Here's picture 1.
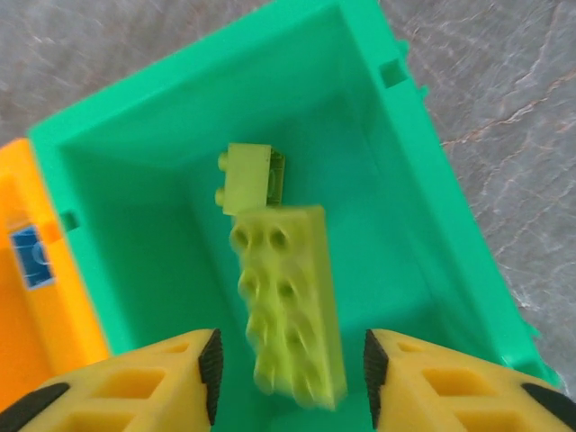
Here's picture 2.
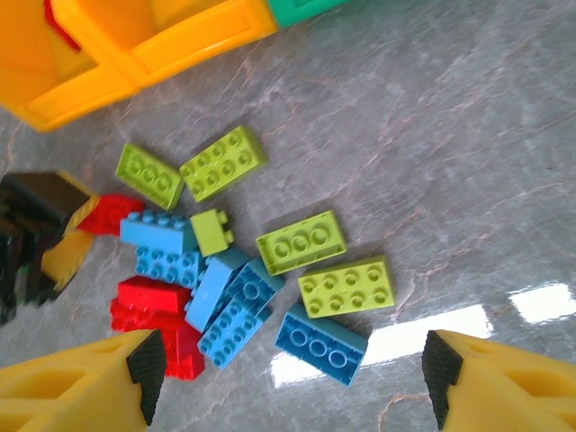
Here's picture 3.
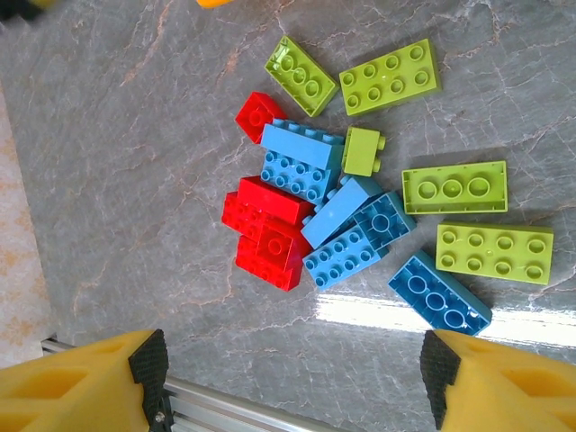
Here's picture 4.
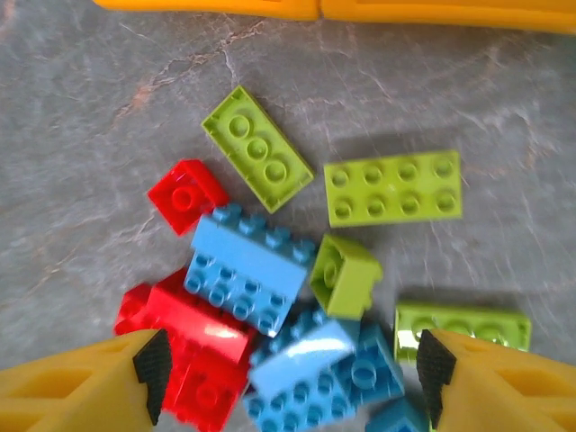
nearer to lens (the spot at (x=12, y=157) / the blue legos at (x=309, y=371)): blue legos at (x=309, y=371)
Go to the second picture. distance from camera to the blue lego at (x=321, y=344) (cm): 26.3
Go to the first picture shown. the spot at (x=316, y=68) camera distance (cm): 13.4
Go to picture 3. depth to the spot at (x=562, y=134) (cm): 20.7
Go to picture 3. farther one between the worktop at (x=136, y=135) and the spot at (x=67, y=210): spot at (x=67, y=210)
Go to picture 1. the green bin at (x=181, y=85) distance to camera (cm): 11.5
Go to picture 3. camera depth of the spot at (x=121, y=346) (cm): 7.9
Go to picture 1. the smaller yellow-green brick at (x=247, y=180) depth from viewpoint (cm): 15.0
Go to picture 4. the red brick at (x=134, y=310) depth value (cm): 22.3
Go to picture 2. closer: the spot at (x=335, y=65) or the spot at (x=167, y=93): spot at (x=335, y=65)
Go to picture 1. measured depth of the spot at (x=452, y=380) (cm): 7.1
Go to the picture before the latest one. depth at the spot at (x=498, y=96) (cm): 22.1
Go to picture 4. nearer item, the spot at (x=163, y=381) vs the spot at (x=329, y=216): spot at (x=163, y=381)
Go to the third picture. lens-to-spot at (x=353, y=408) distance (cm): 32.0
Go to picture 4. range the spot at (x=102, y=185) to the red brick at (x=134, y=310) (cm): 8.7
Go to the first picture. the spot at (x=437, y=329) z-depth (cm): 16.8
